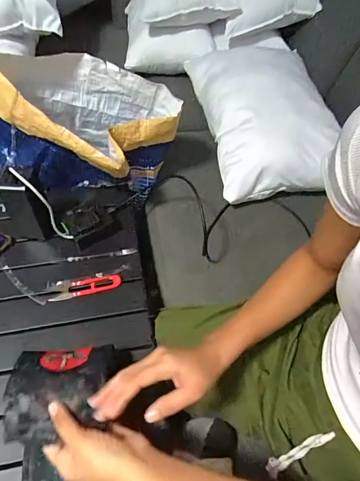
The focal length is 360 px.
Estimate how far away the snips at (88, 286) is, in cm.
58.5
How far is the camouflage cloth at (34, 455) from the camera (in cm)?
42.2
